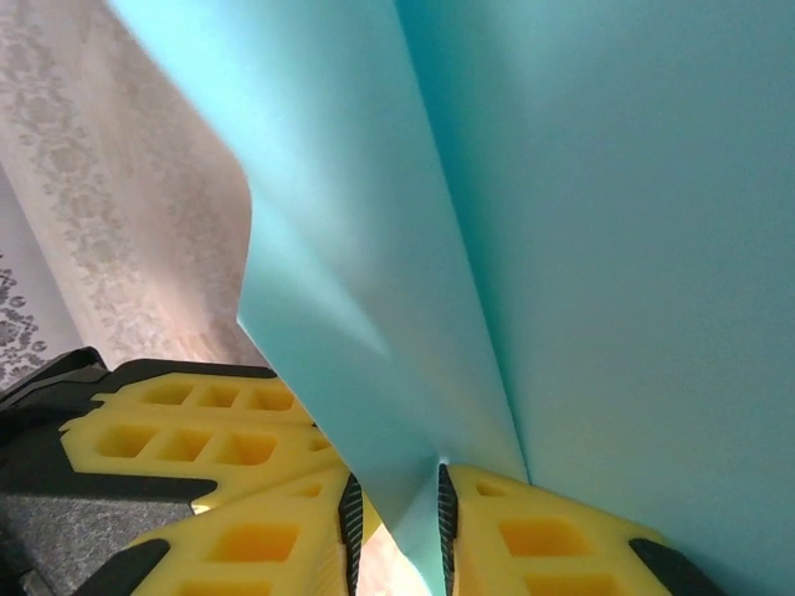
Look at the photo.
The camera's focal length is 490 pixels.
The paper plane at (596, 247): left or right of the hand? Should be right.
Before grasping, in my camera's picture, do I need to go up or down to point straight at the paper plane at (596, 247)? Up from the camera's view.
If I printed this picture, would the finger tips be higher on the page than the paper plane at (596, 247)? No.
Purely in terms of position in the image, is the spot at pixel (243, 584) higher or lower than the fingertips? The spot at pixel (243, 584) is lower in the image.
